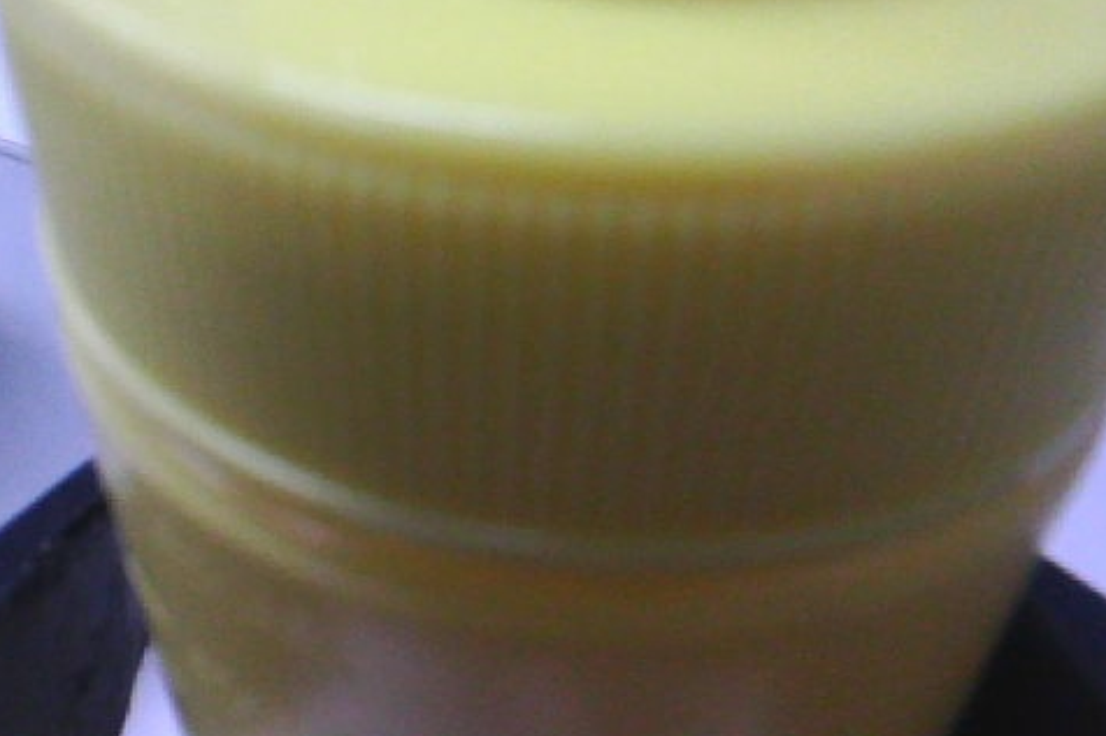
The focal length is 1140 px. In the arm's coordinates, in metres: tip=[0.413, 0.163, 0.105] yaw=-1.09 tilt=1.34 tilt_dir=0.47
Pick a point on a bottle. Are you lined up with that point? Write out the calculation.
Bottle: pixel (623, 133)
Going straight down, the gripper lands at: (519, 538)
Offset right in the picture ~ 0.005 m
Offset up in the picture ~ -0.014 m, ignoring height (the point only appears above the landing spot because of the viewpoint)
Picture right, in the arm's axes = (cos(yaw), sin(yaw)) = (cos(-1.09), sin(-1.09)) = (0.462, -0.887)
Picture up, in the arm's axes = (-sin(yaw), cos(yaw)) = (0.887, 0.462)
Move = offset right * picture right + offset up * picture up = 0.005 * (0.462, -0.887) + (-0.014) * (0.887, 0.462) = (-0.010, -0.011) m
Goal = tip + move = (0.413, 0.163) + (-0.010, -0.011) = (0.403, 0.152) m
Length of the move = sqrt((-0.010)**2 + (-0.011)**2) = 0.015 m
Lined up (within 0.02 m)? 0.015 < 0.02, so yes
